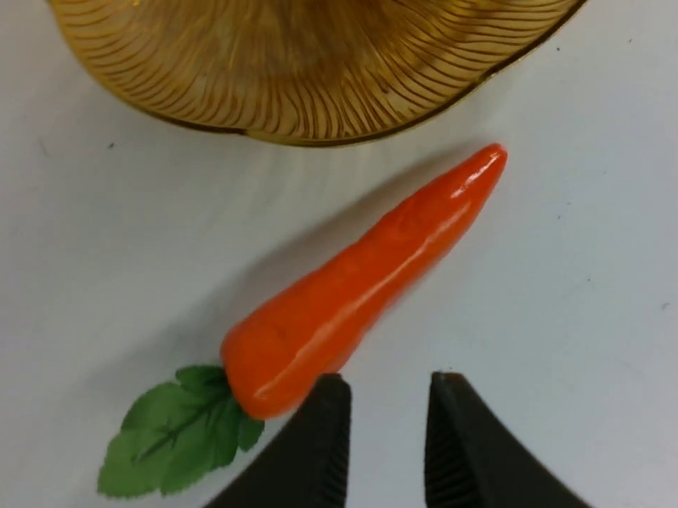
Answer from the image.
(1) What's the camera's distance to the point at [301, 425]?
Options: 5.6 cm | 9.4 cm
Solution: 9.4 cm
(2) how far away is the point at [32, 470] from the camera in this shot
Options: 15.8 cm | 29.1 cm
Solution: 29.1 cm
(3) The point at [108, 473] is how far from the camera?
Options: 11.7 cm | 3.1 cm | 22.8 cm | 6.0 cm
Solution: 22.8 cm
(4) Straight-line distance, the point at [38, 60] to the point at [320, 122]?
Options: 14.3 cm | 23.5 cm
Solution: 14.3 cm
(5) Quick check: how far is the point at [301, 425] from the point at [178, 218]?
Options: 9.5 cm | 20.5 cm
Solution: 20.5 cm
